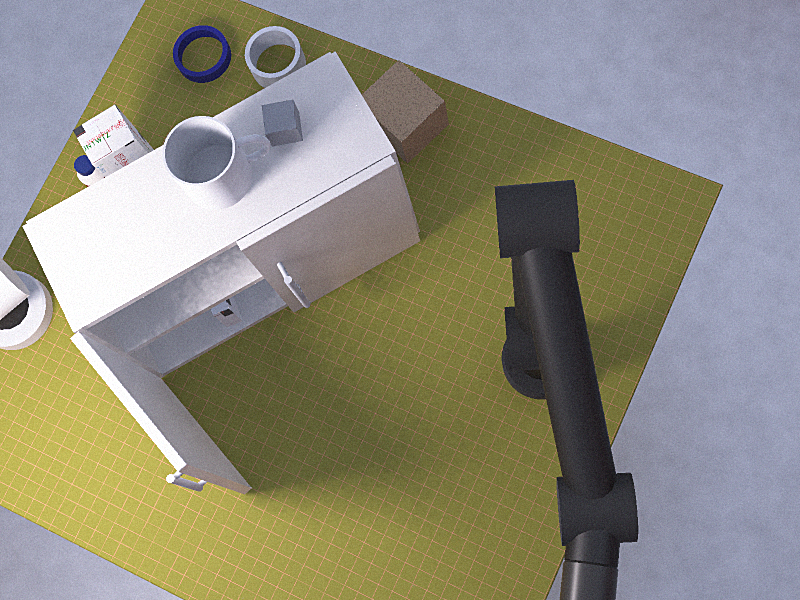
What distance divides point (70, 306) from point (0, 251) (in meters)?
1.492

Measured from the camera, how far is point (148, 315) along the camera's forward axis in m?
1.590

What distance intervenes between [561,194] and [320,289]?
504 millimetres

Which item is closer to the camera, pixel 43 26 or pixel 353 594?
pixel 353 594

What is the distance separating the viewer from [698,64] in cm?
271.9

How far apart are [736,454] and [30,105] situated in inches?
76.44

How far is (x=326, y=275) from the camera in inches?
65.82

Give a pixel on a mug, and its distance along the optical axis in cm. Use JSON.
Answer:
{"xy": [207, 158], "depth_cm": 145.9}

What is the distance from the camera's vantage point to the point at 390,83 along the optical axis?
1.730 meters

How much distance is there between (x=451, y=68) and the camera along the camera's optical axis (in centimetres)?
279.0

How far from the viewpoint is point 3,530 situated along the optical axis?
8.606ft

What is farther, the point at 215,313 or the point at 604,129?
the point at 604,129

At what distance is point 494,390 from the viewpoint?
1683 mm

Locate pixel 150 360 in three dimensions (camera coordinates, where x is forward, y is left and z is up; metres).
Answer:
(1.708, 0.380, -0.092)

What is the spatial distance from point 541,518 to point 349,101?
658mm

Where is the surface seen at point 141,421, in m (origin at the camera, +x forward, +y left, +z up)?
(1.385, 0.319, -0.150)

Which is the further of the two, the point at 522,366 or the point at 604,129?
the point at 604,129

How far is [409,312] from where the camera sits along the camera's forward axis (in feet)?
5.668
